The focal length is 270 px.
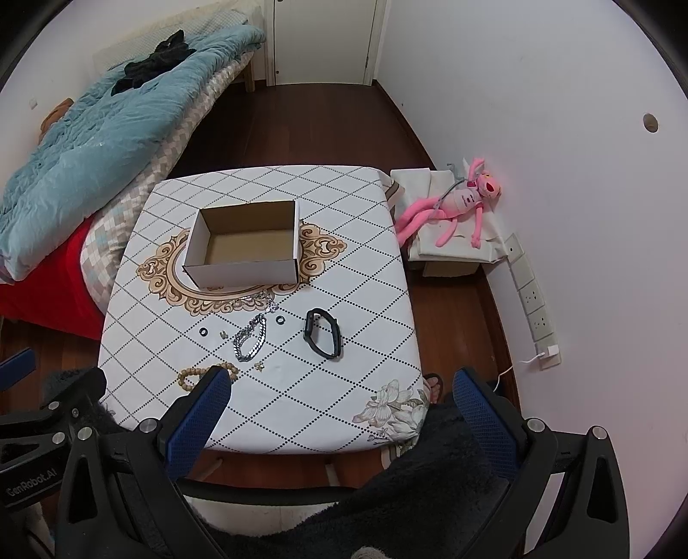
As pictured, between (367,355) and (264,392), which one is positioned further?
(367,355)

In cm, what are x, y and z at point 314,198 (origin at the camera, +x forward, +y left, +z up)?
(52.1, 5.5, 19.2)

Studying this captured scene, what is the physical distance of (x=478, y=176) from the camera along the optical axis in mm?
772

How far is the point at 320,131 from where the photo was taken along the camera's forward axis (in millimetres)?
1405

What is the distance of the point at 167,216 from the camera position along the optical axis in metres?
0.476

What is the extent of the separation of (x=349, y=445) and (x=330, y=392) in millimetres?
83

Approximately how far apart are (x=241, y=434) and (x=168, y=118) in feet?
2.757

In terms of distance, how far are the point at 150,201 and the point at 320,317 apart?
1.679 ft

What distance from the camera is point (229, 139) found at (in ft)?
4.344

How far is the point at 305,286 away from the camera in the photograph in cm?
43.1

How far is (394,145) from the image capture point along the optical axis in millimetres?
1405

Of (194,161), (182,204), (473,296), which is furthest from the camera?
(194,161)

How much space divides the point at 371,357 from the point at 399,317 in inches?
3.19

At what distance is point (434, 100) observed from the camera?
1.038 m

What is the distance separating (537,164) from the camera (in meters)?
0.557

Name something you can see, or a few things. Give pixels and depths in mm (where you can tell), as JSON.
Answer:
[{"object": "thin silver chain", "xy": [262, 296]}, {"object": "wooden bead bracelet", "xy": [193, 372]}, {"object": "pink plush toy", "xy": [460, 204], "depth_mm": 828}, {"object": "silver chain bracelet", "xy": [250, 342]}, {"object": "black wristband", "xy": [323, 332], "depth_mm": 400}]

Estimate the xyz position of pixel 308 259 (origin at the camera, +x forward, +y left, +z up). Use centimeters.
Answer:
(45.5, 5.7, 5.8)

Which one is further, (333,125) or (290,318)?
(333,125)
